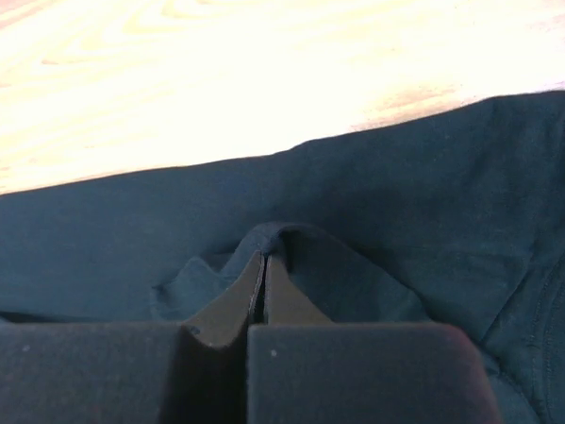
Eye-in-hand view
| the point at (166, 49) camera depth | 25.0 cm |
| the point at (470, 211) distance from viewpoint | 19.2 cm |
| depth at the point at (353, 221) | 21.8 cm |
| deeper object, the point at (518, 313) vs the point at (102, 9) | the point at (102, 9) |
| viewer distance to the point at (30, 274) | 34.9 cm |
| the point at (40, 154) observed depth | 31.8 cm |
